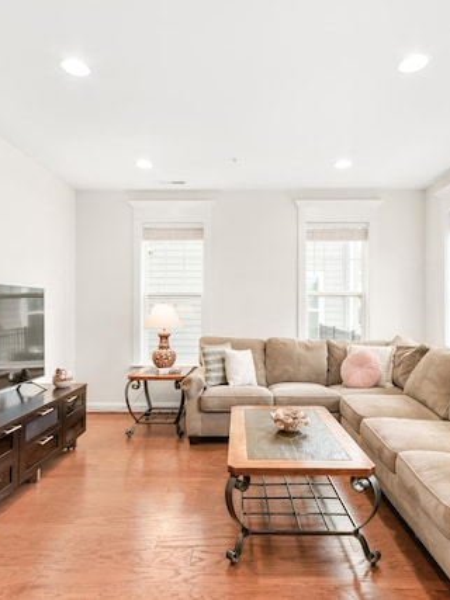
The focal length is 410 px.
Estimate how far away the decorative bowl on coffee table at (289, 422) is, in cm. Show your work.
Opposite edges: (271, 420), (309, 420)
True size ≈ 23.0 cm
Size in the image = 309 - 271 = 38 px
Distance from the camera = focal length * true size / size in the image = 410 * 23.0 / 38 = 248.2 cm
